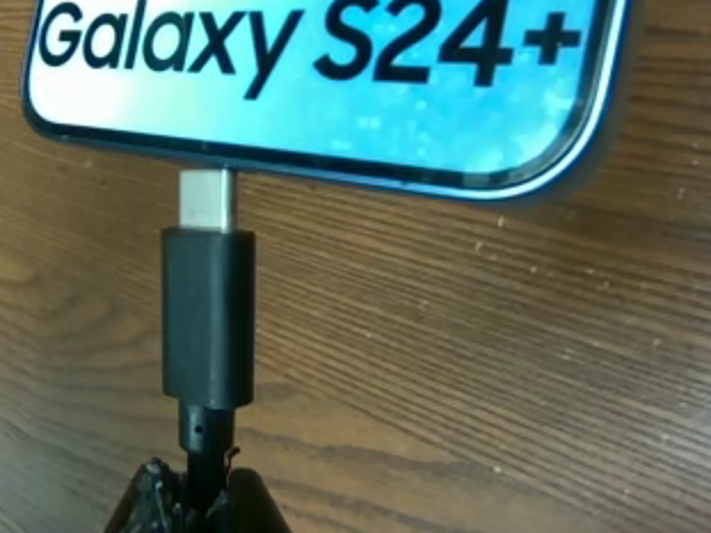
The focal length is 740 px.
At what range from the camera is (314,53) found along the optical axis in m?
0.08

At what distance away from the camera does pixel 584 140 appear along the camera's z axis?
67 mm

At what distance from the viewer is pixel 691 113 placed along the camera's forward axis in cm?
24.3

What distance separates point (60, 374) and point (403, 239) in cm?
19.9

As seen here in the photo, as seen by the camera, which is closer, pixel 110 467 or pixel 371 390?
pixel 371 390

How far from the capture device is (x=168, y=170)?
355 mm

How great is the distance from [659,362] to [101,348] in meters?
0.24

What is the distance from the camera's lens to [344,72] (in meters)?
0.07

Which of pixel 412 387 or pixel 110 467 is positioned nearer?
pixel 412 387

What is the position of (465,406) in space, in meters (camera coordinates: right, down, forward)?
(0.035, 0.046, 0.260)

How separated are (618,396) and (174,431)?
0.586 ft

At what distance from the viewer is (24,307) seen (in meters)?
0.39

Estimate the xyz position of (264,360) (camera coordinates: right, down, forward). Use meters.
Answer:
(-0.038, 0.038, 0.304)

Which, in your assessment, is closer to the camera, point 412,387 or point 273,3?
point 273,3

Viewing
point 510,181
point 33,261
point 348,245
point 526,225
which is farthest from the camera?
point 33,261

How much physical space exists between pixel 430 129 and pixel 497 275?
0.645 ft

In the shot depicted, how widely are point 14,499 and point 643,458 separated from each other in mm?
296

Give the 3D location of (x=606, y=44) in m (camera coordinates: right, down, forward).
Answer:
(0.021, -0.019, 0.066)

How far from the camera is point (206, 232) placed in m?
0.09

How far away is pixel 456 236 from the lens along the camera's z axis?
0.27m

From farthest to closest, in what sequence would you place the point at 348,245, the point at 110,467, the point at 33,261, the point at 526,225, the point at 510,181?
the point at 33,261 > the point at 110,467 > the point at 348,245 > the point at 526,225 > the point at 510,181

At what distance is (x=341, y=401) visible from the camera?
0.28 meters
